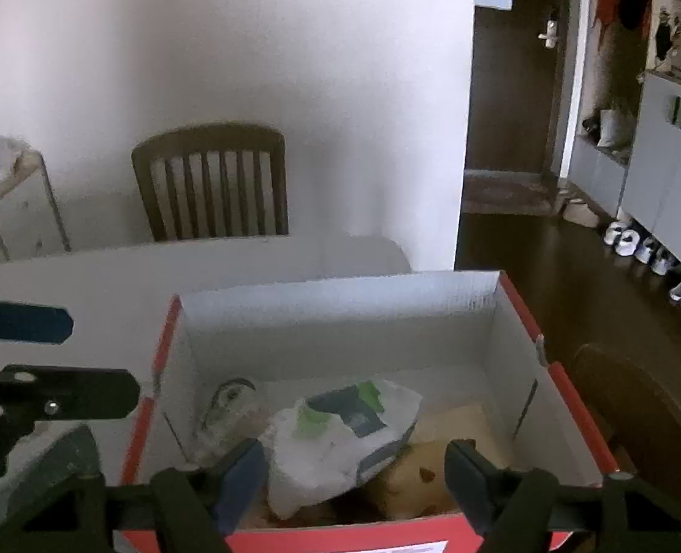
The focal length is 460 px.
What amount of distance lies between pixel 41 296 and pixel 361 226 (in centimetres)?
90.5

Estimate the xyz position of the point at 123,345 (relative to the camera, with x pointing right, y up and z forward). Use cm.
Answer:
(-24.6, -7.0, 47.0)

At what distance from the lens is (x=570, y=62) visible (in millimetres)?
2179

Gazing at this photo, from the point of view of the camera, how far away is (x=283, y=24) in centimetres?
101.1

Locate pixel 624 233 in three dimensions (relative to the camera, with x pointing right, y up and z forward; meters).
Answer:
(1.360, 0.257, 1.900)

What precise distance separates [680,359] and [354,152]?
1.363 metres

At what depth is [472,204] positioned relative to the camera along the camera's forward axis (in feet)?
7.735

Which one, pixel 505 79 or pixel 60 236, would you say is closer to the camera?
pixel 60 236

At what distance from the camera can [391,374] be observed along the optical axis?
40.5 centimetres

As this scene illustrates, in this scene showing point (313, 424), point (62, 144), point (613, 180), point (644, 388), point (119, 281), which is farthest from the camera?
point (613, 180)

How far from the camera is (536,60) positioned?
232.1 centimetres

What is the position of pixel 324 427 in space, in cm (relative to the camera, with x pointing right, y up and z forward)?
(-1.0, -8.5, 24.7)

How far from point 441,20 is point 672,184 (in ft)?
4.312

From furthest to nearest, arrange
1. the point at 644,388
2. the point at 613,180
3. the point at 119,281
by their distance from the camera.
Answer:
the point at 613,180 → the point at 119,281 → the point at 644,388

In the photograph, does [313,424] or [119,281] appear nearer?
[313,424]

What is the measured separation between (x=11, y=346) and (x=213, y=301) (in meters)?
0.368

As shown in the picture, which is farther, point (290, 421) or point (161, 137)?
point (161, 137)

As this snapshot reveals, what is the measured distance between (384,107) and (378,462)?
1044 mm

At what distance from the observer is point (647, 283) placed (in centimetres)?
173.1

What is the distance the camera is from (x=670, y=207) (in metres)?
1.588

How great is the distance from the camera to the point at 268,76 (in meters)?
1.078

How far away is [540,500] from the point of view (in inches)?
2.86

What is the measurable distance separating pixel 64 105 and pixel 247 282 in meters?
0.910
